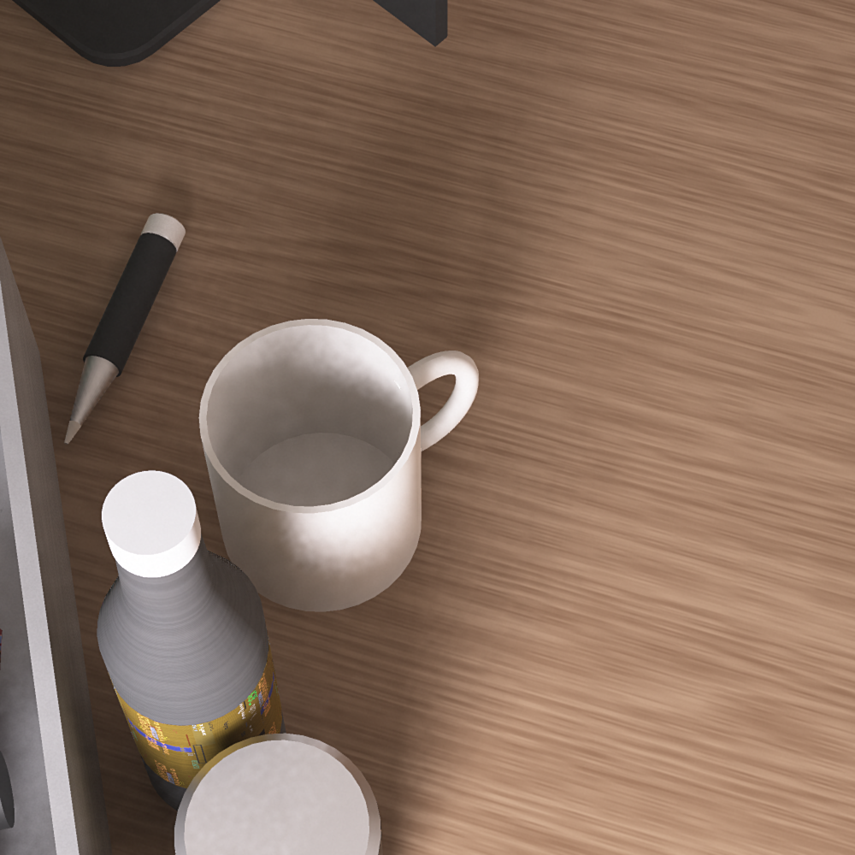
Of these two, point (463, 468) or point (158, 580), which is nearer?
point (158, 580)

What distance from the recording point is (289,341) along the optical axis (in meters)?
0.845

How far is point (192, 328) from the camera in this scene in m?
0.950

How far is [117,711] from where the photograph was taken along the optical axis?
861mm

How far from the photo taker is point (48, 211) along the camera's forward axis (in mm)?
981

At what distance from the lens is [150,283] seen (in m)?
0.943

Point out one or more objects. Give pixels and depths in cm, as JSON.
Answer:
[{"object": "marker", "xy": [126, 314], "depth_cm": 93.2}, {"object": "mug", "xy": [322, 448], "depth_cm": 91.5}]

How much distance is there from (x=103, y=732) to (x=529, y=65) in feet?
1.306

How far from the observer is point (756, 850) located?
83.3 centimetres

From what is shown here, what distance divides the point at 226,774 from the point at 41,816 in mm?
139

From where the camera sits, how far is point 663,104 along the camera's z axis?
101.0 cm

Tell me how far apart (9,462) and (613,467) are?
0.278m

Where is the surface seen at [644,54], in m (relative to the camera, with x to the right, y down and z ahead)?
(0.109, -0.188, 1.025)

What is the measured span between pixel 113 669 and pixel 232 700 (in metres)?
0.044

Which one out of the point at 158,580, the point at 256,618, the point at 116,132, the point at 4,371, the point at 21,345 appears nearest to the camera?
the point at 158,580

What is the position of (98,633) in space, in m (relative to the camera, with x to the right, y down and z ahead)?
(-0.117, 0.074, 0.727)

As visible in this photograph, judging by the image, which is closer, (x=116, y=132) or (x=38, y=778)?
(x=38, y=778)

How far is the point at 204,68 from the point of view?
102.1 cm
